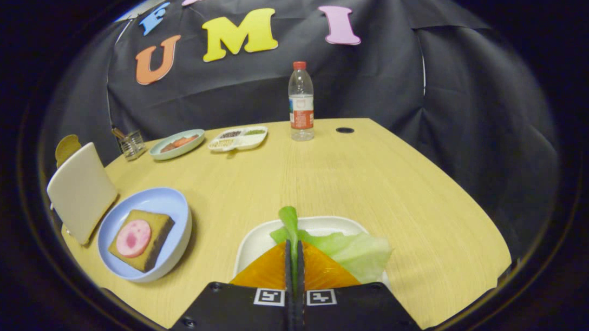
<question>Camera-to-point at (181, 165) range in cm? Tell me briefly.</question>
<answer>The point at (181, 165) sits about 40.9 cm away.</answer>
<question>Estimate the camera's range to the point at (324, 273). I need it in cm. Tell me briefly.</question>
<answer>8.7 cm from the camera.</answer>
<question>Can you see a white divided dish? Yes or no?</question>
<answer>yes</answer>
